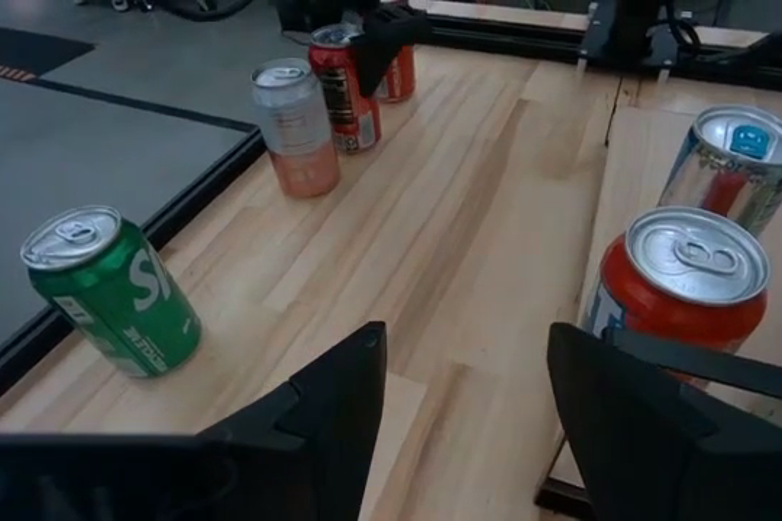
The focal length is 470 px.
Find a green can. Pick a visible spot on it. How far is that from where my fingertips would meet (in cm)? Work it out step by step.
Where the fingertips would meet: at (472, 346), depth ≈ 11.0 cm
Green can: at (96, 268), depth ≈ 27.2 cm
Forward = object depth - fingertip depth = 27.2 - 11.0 = 16.2 cm
Right of the fingertips ≈ -20.5 cm
Down from the fingertips ≈ -1.7 cm
Distance = √(forward² + right² + down²) = √(16.2² + (-20.5)² + (-1.7)²) = 26.2 cm
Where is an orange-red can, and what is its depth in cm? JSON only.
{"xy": [684, 267], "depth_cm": 18.6}
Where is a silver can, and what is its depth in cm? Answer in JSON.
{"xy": [742, 158], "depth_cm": 21.4}
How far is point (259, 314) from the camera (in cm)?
38.7
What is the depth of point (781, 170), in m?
0.21
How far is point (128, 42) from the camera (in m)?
2.87
